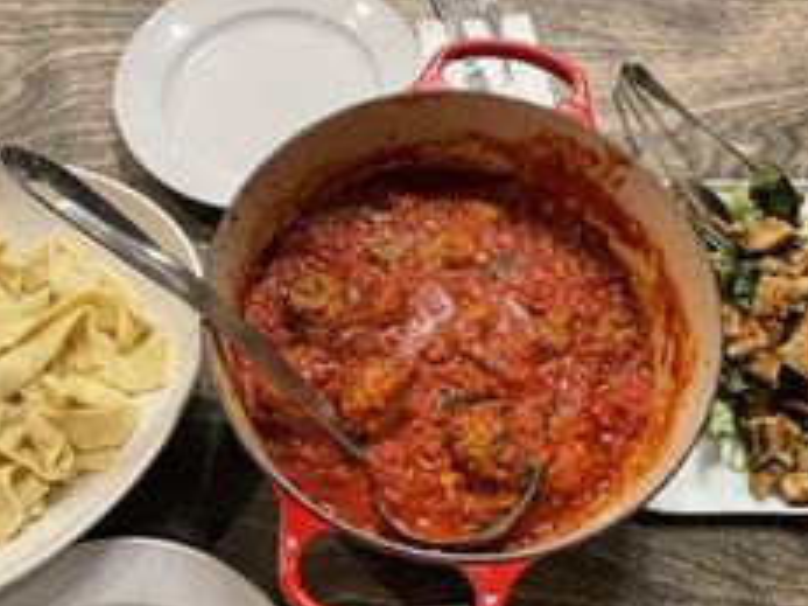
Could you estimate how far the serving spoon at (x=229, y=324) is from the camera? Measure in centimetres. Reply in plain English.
Its depth is about 58.4 centimetres.
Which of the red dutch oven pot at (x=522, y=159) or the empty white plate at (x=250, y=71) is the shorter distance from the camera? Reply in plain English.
It looks like the red dutch oven pot is nearer.
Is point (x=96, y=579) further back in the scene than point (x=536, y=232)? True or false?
False.
